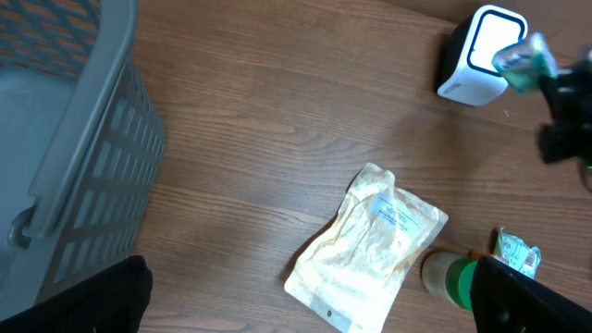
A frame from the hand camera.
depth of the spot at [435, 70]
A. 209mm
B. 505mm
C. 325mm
B.
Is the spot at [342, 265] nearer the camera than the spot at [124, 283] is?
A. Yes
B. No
B.
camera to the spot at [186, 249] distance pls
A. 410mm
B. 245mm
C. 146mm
A.
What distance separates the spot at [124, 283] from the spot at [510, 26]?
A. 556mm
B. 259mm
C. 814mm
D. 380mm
A.
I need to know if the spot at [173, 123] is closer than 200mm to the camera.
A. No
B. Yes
A.
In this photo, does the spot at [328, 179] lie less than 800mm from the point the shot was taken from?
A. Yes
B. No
A.
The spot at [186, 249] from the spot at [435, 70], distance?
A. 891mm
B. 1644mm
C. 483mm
C.
